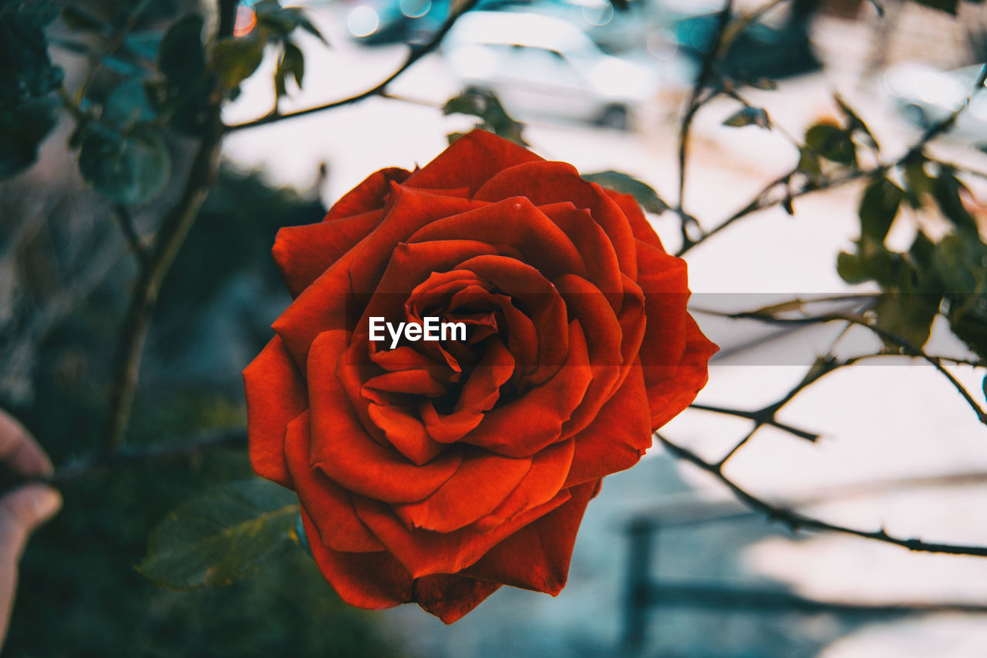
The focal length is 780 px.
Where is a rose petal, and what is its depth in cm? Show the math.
Position in the image: (440, 544)
Edge pixels: (377, 538), (567, 500)
Span in pixels = √((567 - 377)² + (538 - 500)²) = 194 px
Physical span ≈ 3.4 cm
Depth = focal length × physical span / span in pixels = 780 × 3.4 / 194 = 13.7 cm
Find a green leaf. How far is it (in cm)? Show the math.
Position in the image: (220, 534)
Edge pixels: (141, 572), (297, 499)
Span in pixels = √((297 - 141)² + (572 - 499)²) = 172 px
Physical span ≈ 4.7 cm
Depth = focal length × physical span / span in pixels = 780 × 4.7 / 172 = 21.3 cm
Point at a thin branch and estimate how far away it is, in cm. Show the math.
Position in the image: (757, 419)
Edge pixels: (693, 402), (818, 436)
Span in pixels = √((818 - 693)² + (436 - 402)²) = 130 px
Physical span ≈ 3.2 cm
Depth = focal length × physical span / span in pixels = 780 × 3.2 / 130 = 19.2 cm
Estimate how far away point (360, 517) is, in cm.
13.8
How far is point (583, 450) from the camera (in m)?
0.142
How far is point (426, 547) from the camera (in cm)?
13.6
